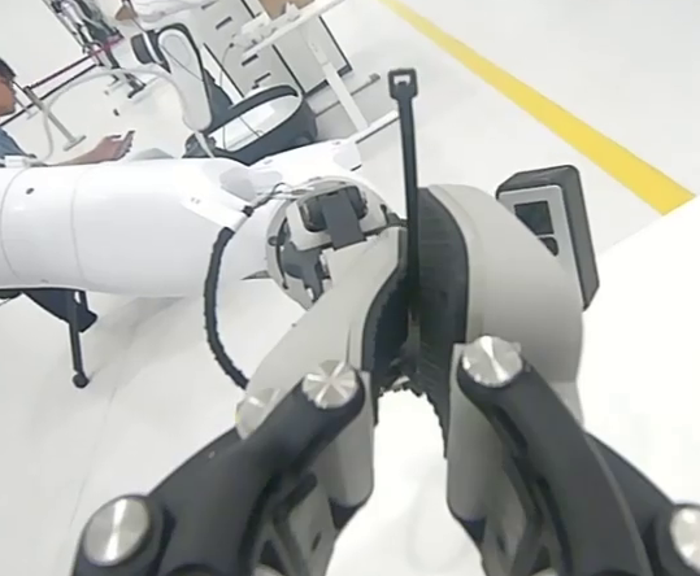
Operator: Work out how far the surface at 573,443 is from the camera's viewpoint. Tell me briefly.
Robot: Seen from the camera, the surface at 573,443 lies at a depth of 79mm.
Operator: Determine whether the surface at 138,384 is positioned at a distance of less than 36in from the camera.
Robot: No.
